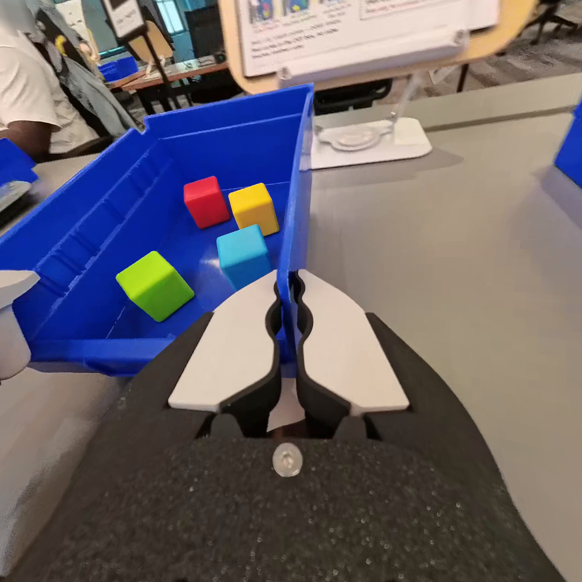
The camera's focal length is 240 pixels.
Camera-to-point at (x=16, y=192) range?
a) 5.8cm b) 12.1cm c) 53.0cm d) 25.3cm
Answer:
c
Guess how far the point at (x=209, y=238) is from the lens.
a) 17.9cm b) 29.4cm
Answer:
b
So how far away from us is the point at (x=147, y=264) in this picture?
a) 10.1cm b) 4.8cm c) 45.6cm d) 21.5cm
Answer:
d
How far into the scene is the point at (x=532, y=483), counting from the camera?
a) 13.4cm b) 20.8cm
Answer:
a
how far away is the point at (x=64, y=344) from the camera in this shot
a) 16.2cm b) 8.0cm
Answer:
a
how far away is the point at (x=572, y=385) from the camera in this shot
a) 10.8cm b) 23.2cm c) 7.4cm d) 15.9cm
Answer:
d
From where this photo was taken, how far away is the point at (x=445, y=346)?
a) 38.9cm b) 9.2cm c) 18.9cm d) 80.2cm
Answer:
c
